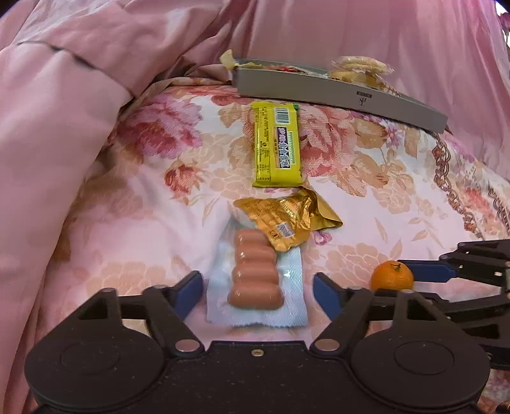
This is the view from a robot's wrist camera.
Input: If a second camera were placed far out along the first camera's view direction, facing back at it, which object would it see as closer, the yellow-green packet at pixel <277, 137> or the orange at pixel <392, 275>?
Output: the yellow-green packet
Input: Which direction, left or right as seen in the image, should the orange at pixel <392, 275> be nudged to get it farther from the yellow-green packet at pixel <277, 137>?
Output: right
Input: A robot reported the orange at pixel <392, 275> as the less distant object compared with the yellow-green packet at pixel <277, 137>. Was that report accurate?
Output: yes
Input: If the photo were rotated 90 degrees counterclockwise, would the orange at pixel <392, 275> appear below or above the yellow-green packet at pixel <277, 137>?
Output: above
